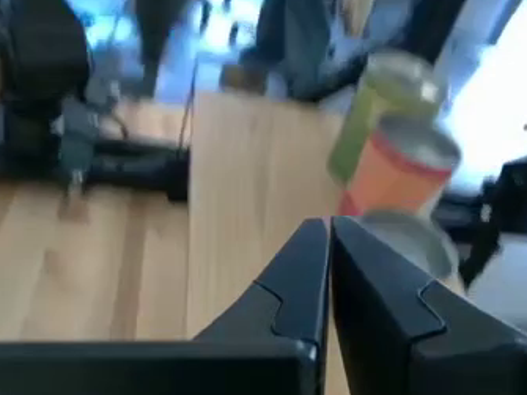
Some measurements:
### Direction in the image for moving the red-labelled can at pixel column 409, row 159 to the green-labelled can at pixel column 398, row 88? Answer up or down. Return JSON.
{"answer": "up"}

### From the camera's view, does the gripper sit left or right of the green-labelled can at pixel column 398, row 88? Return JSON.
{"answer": "left"}

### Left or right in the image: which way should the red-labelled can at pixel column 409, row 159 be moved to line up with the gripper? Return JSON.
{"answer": "left"}

